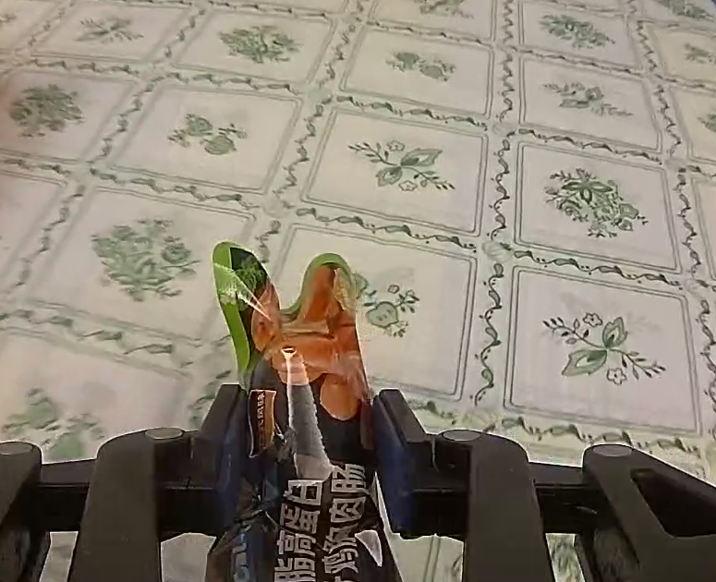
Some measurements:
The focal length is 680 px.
1. Is pixel (453, 478) more distant from the camera than 200 mm?
no
2. Between pixel (262, 104) and pixel (63, 513), what's closest to the camera?
pixel (63, 513)
3. Camera distance of pixel (694, 57)? [millimetres]
432 mm
4. How far off is pixel (49, 493) from whoever took this picture? [millimetres]
84 mm
5. What's the depth of pixel (140, 476) in this frame? [millimetres]
86 mm
